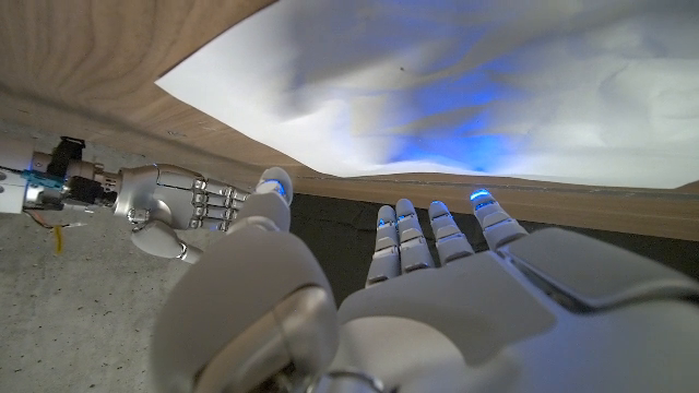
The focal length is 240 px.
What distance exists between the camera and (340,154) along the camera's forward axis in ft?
0.799

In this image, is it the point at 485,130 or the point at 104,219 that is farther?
the point at 104,219

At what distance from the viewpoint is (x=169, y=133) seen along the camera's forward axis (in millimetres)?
333

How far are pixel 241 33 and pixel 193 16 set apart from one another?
19mm

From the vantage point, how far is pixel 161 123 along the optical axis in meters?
0.290

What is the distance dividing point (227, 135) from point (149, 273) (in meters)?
0.691

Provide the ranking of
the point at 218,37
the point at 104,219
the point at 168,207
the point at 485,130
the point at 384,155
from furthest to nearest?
the point at 104,219 > the point at 168,207 > the point at 384,155 > the point at 485,130 > the point at 218,37

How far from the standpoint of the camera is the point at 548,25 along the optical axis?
0.073 metres

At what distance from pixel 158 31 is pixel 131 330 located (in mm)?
904

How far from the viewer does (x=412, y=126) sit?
6.20 inches

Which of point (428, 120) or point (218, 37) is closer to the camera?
point (218, 37)

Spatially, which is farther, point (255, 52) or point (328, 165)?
point (328, 165)

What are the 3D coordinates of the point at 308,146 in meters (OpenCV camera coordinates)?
(-0.041, -0.055, 0.236)

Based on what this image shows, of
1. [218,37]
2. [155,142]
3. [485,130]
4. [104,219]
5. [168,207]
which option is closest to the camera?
[218,37]

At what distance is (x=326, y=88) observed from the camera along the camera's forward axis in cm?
13.4

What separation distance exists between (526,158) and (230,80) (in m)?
0.199

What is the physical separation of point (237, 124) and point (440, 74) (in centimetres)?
18.3

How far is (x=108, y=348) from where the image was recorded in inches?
26.49

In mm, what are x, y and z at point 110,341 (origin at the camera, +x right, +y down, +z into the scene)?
(-668, 339, 675)

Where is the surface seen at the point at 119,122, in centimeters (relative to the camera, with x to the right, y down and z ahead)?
(-31.3, -10.7, 32.8)

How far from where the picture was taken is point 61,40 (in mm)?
143

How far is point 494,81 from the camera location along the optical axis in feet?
0.333

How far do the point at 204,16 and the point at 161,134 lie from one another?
334mm
